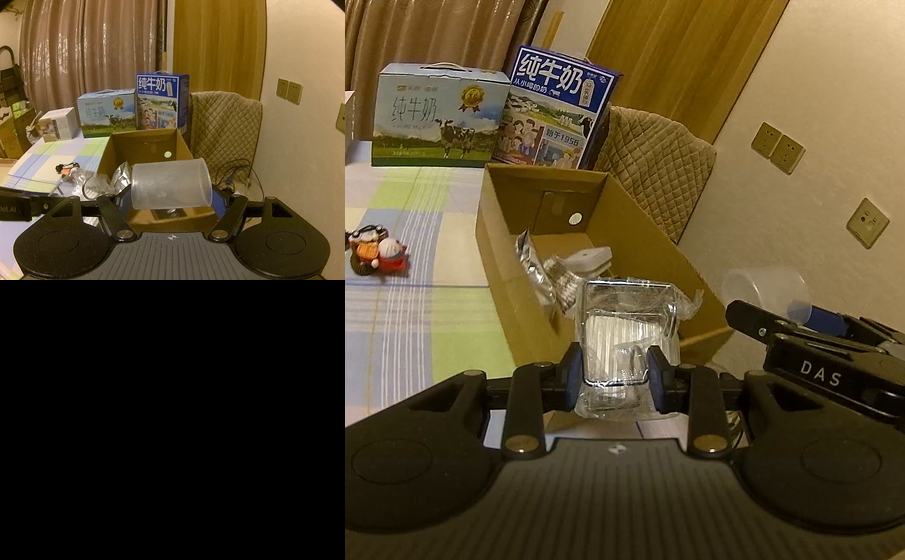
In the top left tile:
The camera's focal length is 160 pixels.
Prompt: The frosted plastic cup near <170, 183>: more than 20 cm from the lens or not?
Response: No.

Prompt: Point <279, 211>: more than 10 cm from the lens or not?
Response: No.

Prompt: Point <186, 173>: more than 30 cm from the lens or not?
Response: No.

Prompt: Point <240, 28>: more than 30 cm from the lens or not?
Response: Yes.

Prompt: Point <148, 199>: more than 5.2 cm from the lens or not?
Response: Yes.

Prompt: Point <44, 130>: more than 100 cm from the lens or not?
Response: No.

